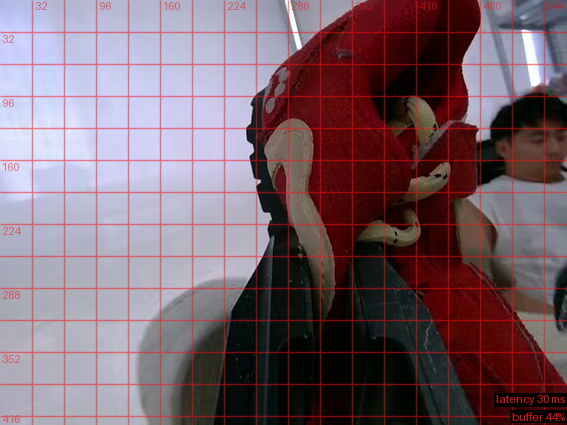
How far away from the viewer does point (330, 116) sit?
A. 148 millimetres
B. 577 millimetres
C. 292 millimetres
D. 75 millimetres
D. 75 millimetres
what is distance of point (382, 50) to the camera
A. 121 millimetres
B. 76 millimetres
B. 76 millimetres
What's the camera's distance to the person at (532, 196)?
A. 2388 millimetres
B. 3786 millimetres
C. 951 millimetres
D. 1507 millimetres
C. 951 millimetres
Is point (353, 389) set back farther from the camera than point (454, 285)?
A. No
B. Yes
A. No
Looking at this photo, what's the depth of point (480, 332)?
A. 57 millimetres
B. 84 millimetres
B. 84 millimetres
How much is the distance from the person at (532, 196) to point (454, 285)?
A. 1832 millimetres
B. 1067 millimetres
B. 1067 millimetres
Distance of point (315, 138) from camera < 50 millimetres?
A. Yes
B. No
B. No
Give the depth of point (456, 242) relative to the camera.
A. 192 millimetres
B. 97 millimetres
B. 97 millimetres
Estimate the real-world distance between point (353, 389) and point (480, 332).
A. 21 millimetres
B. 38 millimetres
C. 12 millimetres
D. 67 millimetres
B. 38 millimetres
